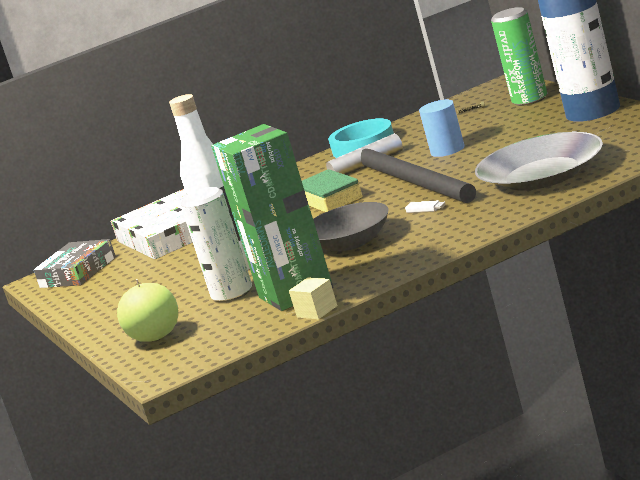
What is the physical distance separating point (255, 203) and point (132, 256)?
0.42 metres

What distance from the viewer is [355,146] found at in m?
2.51

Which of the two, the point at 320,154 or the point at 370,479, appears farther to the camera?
the point at 370,479

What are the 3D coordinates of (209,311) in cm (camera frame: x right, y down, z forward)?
(-13.4, 8.6, 211.8)

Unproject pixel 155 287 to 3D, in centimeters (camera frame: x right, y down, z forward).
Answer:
(-19.4, 5.6, 206.2)

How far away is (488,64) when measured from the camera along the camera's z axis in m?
5.43

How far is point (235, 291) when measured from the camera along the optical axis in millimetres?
2122

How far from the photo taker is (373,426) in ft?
10.13

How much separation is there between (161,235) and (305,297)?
1.336 ft

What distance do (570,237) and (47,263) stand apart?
848mm

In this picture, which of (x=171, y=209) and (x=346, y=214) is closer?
(x=346, y=214)

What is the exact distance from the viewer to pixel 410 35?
2963 mm

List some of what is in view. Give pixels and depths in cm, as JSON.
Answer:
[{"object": "hammer", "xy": [401, 169], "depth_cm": 234.7}, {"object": "plug", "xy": [424, 206], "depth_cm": 222.6}]

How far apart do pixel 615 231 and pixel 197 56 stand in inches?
28.48

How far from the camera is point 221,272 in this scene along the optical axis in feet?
6.93

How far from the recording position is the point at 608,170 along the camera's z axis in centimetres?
218.7

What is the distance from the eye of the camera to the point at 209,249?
2.10m

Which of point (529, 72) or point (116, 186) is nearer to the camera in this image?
point (529, 72)
